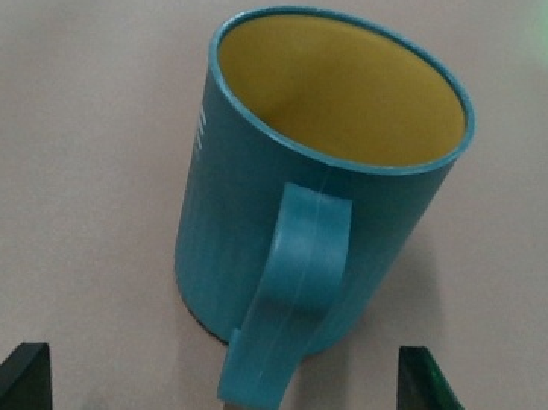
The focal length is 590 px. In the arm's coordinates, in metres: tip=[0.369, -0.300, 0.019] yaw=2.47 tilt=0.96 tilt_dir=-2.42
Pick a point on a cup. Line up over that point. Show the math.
Cup: pixel (305, 189)
Where the gripper would land: (227, 356)
Error right in the picture ≈ 0.010 m
Error up in the picture ≈ 0.019 m
Picture right, in the arm's axes = (cos(yaw), sin(yaw)) = (cos(2.47), sin(2.47)) = (-0.783, 0.622)
Picture up, in the arm's axes = (-sin(yaw), cos(yaw)) = (-0.622, -0.783)
Move = error right × picture right + error up × picture up = 0.010 × (-0.783, 0.622) + 0.019 × (-0.622, -0.783) = (-0.020, -0.009) m
Target = tip + move = (0.369, -0.300) + (-0.020, -0.009) = (0.349, -0.309) m
Distance to move = √((-0.020)² + (-0.009)²) = 0.022 m
Lined up already (within 0.02 m)? 0.022 ≥ 0.02, so no
